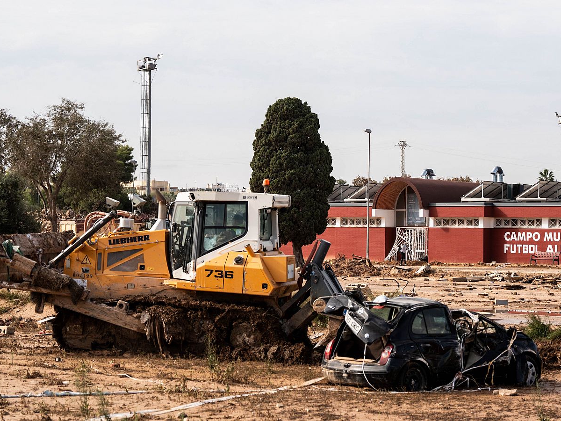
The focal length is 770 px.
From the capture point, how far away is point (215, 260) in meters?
14.5

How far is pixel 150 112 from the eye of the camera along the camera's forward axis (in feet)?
188

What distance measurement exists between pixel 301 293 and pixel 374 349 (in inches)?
133

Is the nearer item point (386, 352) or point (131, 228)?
point (386, 352)

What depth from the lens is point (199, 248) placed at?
1469 cm

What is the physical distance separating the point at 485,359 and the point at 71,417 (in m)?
6.27

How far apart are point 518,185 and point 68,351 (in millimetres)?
44717

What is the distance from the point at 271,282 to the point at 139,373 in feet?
9.25

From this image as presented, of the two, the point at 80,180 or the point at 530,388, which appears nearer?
the point at 530,388

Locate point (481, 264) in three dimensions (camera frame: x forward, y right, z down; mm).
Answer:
(46749, 12397, 3337)

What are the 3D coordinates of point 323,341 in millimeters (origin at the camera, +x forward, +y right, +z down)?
(14321, 811, 2449)

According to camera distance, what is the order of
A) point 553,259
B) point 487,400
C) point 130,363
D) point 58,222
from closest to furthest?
point 487,400, point 130,363, point 553,259, point 58,222

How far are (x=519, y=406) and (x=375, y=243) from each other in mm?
42358

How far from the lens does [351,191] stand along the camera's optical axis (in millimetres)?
57967

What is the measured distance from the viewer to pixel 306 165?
41.3 m

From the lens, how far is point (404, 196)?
2106 inches

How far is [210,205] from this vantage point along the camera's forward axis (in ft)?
48.3

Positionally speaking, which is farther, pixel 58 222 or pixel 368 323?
pixel 58 222

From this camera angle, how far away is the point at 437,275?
3950 centimetres

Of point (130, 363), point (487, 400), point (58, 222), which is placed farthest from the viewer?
point (58, 222)

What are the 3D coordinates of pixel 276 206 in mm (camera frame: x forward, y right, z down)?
(14833, -84, -68)

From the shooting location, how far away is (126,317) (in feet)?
48.3

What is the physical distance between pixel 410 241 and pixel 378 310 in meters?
40.4
